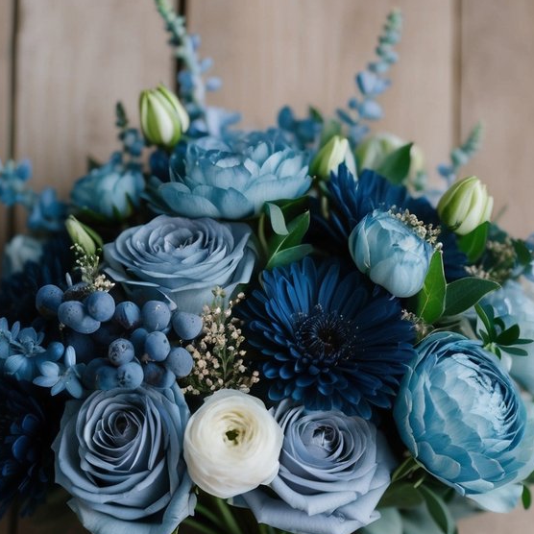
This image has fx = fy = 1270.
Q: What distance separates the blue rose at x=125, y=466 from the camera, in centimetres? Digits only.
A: 51.5
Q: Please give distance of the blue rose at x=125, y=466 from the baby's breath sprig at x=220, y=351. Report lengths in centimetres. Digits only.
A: 6.1
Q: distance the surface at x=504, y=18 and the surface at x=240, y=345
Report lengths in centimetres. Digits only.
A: 30.5
